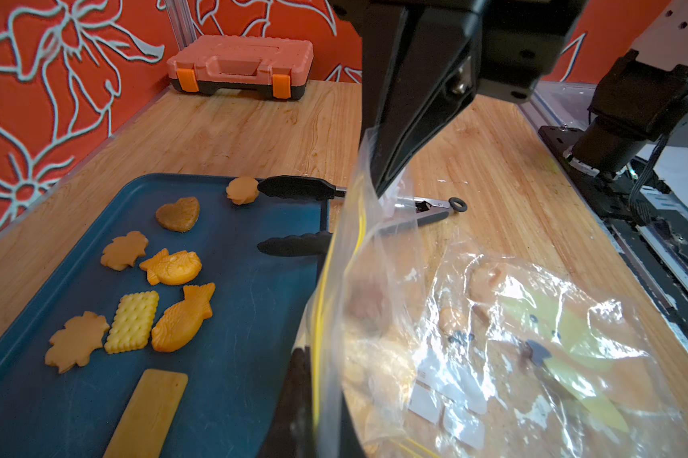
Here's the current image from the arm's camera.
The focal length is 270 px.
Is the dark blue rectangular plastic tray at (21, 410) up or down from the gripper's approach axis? down
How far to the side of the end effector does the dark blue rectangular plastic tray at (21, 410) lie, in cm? 22.0 cm left
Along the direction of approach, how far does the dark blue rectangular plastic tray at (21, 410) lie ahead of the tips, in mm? 54 mm
